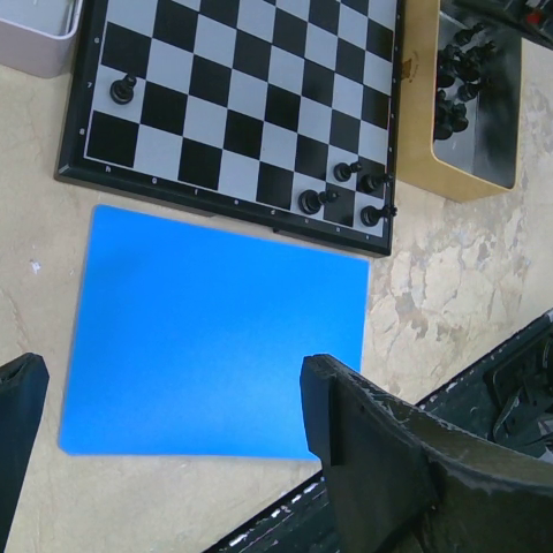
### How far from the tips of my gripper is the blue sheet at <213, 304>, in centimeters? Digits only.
20.7

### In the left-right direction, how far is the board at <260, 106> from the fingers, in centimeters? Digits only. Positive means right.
5.0

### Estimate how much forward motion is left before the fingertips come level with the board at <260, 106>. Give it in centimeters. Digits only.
26.7

